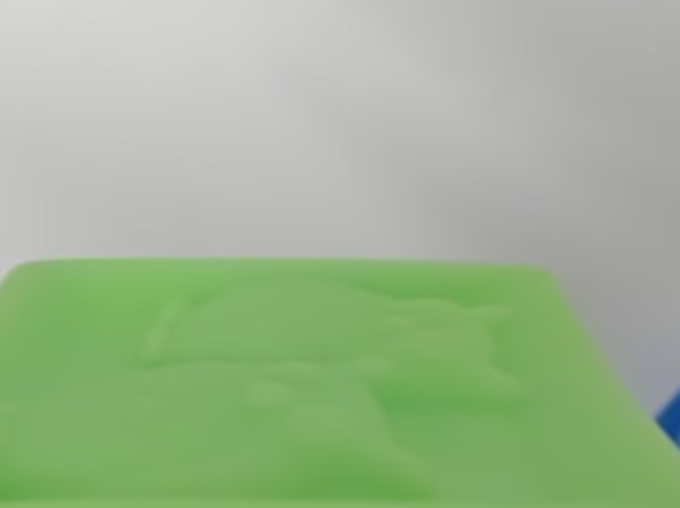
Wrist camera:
Query: How far does pixel column 678, row 232 lie from the point of view of this shot? Use a full sentence.
Result: In camera coordinates, pixel column 678, row 232 has a depth of 10.5 inches.
Query: Estimate depth: pixel column 654, row 86. Use a full sentence.
Result: The camera is separated from pixel column 654, row 86 by 10.1 inches.
Query: Which has the larger distance to the camera, pixel column 106, row 286 or pixel column 56, row 135? Use a full sentence.
Result: Depth comparison of pixel column 106, row 286 and pixel column 56, row 135: the farther is pixel column 56, row 135.
Query: If I'm looking through this camera, how far away is pixel column 674, row 190? Use a full sentence.
Result: Seen from the camera, pixel column 674, row 190 lies at a depth of 10.4 inches.
Query: Compute the depth of pixel column 91, row 221 in camera coordinates. Use a full sentence.
Result: Relative to the camera, pixel column 91, row 221 sits at a depth of 10.3 inches.
